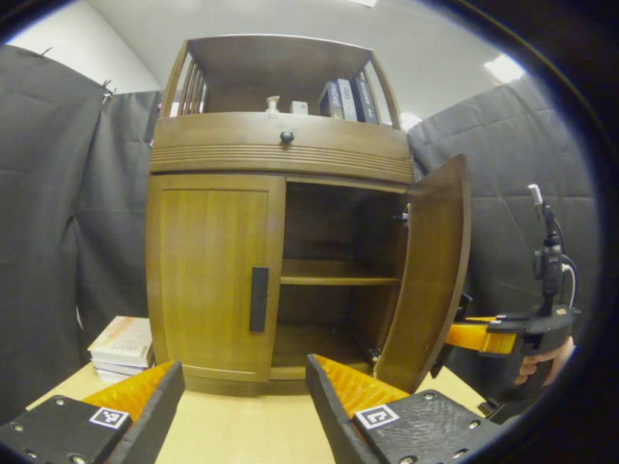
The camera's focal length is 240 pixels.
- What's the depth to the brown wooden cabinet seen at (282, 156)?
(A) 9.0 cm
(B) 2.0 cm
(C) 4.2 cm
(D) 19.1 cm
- (D) 19.1 cm
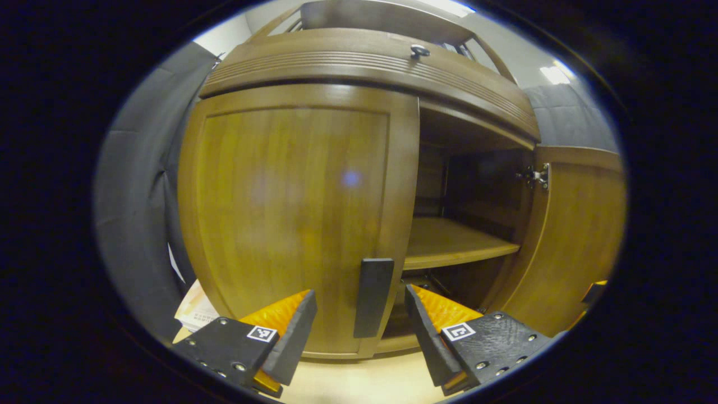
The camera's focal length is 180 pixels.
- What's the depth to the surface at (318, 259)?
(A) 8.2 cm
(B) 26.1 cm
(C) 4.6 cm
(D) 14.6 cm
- (D) 14.6 cm
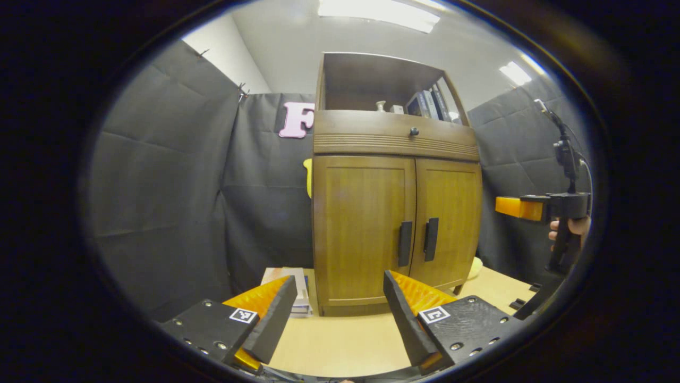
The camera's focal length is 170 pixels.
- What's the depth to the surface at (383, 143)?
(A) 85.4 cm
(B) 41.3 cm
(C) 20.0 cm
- (C) 20.0 cm
